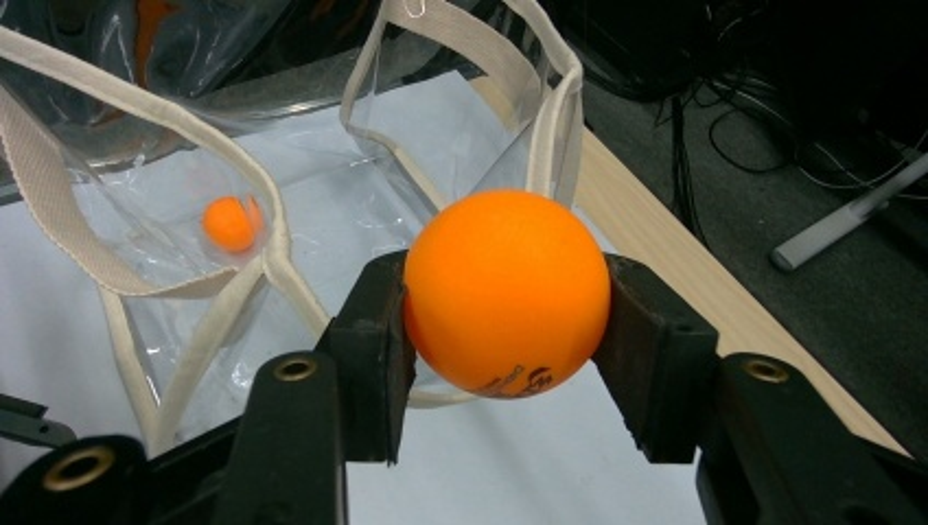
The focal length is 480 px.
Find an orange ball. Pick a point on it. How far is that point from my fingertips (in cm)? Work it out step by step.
Where the fingertips would meet: pixel (500, 289), depth ≈ 11.2 cm
Orange ball: pixel (233, 224), depth ≈ 33.6 cm
Forward = object depth − fingertip depth = 33.6 − 11.2 = 22.4 cm
Right of the fingertips ≈ -17.2 cm
Down from the fingertips ≈ -3.3 cm
Total distance = √(forward² + right² + down²) = √(22.4² + (-17.2)² + (-3.3)²) = 28.4 cm
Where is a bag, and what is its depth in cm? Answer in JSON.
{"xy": [456, 121], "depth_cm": 46.2}
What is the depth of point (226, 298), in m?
0.160
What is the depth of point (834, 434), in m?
0.055
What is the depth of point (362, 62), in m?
0.336
